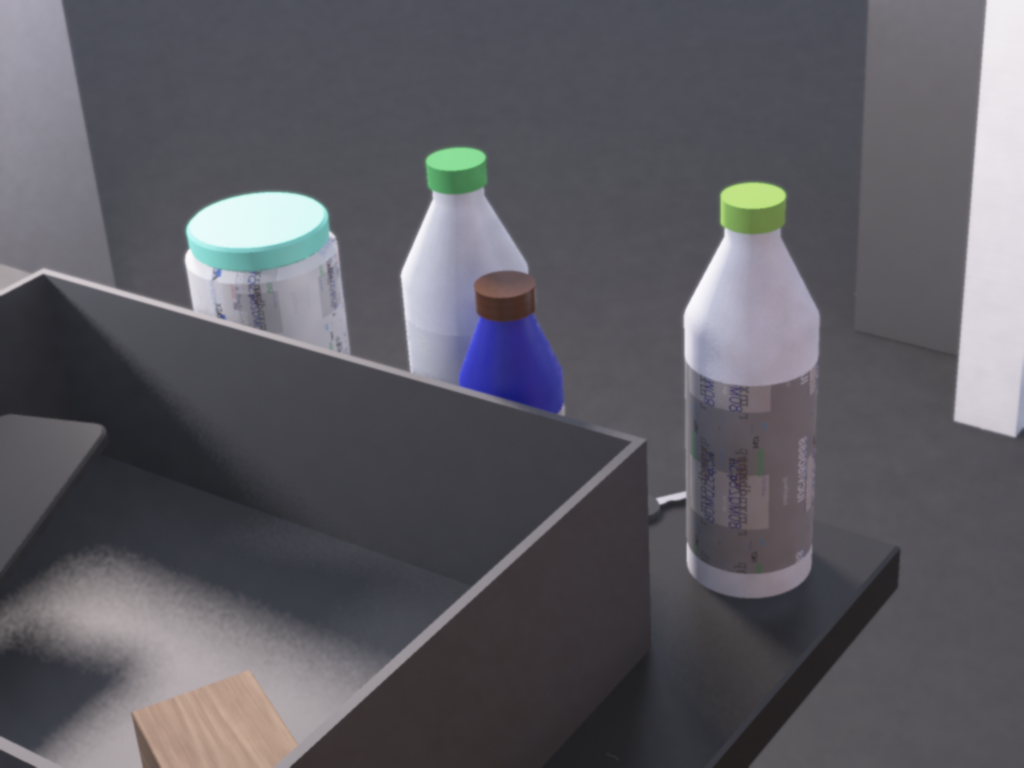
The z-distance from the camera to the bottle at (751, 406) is 2.7 feet.
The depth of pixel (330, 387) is 2.9 feet.
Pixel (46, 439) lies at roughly 3.0 feet from the camera.
